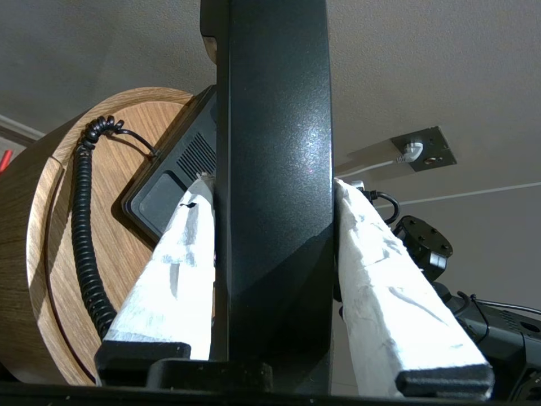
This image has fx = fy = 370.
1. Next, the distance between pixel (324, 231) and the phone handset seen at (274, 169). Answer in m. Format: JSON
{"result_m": 0.022}
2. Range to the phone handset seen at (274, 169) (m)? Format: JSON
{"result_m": 0.104}
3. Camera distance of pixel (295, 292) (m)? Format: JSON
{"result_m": 0.102}
